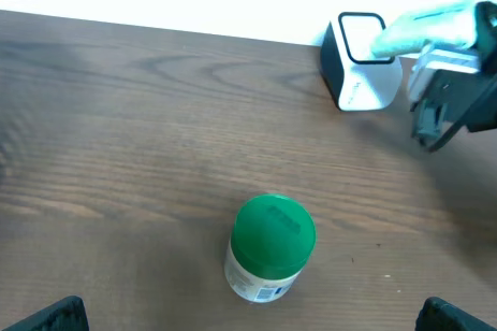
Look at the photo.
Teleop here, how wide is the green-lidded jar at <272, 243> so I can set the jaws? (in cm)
5.9 cm
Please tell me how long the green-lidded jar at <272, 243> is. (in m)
Maybe 0.099 m.
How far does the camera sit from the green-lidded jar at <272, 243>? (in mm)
It's about 266 mm away.
